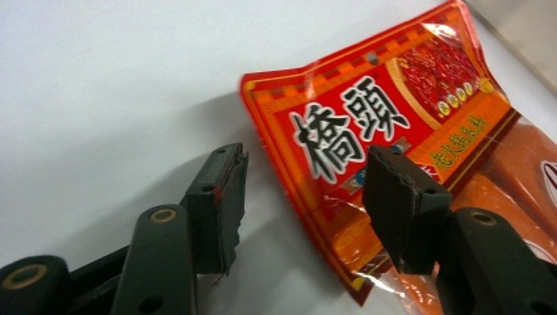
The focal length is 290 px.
How far is the point at (78, 120) located from the point at (426, 82), in metres?
0.169 m

Measure how far the point at (469, 176) and the point at (400, 251) are from each other. Measure in metres.
0.080 m

what is distance of the point at (400, 251) to the camera
Measure in metres.
0.076 m

What's the depth to the point at (78, 120), in metres?
0.101 m

In this picture, how far from the camera is the point at (497, 104), in metres?
0.172 m

